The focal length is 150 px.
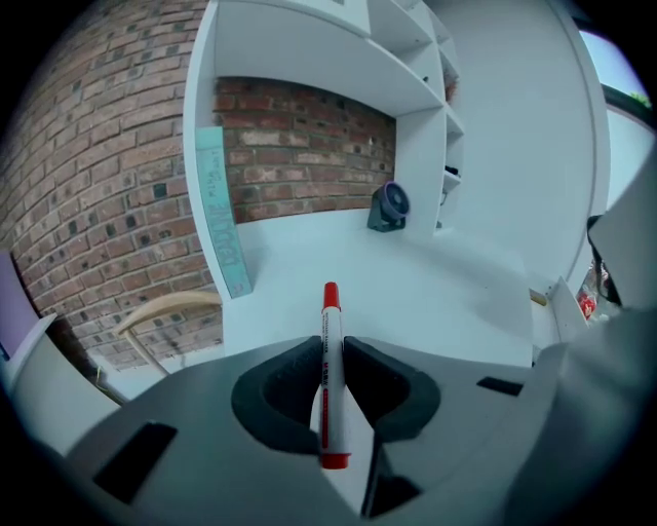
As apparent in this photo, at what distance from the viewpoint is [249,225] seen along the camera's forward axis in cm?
40.2

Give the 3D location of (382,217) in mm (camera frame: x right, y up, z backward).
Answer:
(200, 168, -567)

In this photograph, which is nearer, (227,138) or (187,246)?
(227,138)

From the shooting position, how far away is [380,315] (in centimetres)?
20.1

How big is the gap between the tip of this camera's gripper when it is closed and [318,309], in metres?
0.11

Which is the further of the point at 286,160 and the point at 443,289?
the point at 286,160

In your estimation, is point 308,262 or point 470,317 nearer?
point 470,317

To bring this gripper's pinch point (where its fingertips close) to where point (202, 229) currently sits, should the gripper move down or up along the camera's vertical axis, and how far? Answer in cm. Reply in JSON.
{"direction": "up", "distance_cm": 9.5}

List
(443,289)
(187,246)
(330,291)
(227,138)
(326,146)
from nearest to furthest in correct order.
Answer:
1. (330,291)
2. (443,289)
3. (227,138)
4. (187,246)
5. (326,146)

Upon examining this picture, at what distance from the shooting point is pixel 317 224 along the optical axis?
0.52m

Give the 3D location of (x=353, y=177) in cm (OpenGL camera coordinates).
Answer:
(10.1, 36.6, -62.4)

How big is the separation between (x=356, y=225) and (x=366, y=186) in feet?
0.77

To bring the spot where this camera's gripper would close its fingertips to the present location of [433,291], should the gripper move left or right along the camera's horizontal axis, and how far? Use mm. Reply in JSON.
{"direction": "right", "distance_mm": 176}

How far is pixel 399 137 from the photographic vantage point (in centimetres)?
53.5

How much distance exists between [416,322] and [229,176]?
563 mm

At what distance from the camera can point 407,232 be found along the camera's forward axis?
22.91 inches

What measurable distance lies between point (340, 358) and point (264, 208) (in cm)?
49.9

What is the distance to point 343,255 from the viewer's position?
0.38m

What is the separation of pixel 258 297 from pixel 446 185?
939 mm

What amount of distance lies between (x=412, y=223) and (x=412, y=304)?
1.710ft

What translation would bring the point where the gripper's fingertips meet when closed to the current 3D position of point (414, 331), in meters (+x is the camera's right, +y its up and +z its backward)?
(0.098, -0.036, -0.062)

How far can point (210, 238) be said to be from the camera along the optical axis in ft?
0.59

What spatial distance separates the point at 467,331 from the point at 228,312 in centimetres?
34.0

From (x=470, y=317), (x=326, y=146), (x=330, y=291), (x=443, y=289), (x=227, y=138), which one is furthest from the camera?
(x=326, y=146)

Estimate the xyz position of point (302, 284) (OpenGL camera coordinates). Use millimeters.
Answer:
(-50, -42, -272)

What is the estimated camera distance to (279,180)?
467 millimetres

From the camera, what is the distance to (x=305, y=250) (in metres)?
0.41
